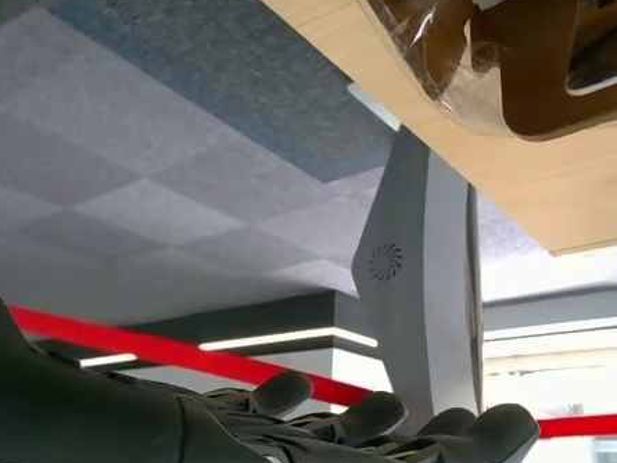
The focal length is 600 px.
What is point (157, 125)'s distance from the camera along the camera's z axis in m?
1.870

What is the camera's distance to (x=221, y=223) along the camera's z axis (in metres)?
2.554

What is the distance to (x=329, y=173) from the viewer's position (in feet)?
6.774

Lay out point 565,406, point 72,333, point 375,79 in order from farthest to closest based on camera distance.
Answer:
point 565,406
point 72,333
point 375,79

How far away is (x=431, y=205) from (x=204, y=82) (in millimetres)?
713

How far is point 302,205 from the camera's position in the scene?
2320mm

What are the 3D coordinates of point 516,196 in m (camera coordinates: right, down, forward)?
(0.169, -0.029, 0.473)

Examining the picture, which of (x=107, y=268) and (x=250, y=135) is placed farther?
(x=107, y=268)

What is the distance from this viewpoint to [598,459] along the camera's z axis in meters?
3.164

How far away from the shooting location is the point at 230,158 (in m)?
2.026

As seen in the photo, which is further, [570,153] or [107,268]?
[107,268]

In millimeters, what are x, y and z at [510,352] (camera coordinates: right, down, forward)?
(1339, 801, 3784)

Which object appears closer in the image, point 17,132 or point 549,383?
point 17,132

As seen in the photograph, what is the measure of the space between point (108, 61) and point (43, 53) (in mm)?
157

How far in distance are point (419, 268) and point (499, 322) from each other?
237.5 cm

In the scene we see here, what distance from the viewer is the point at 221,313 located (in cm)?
380.4

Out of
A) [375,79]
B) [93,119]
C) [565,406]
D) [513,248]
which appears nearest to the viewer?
[375,79]

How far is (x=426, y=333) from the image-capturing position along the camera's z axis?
1.215 m

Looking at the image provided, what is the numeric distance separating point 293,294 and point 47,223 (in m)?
1.329

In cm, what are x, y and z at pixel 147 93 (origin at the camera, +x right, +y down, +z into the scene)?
(-43.4, -37.4, 172.1)

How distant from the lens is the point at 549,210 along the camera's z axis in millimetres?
492

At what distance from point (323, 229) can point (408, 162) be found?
1.181 m

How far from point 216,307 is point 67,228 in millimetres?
1280
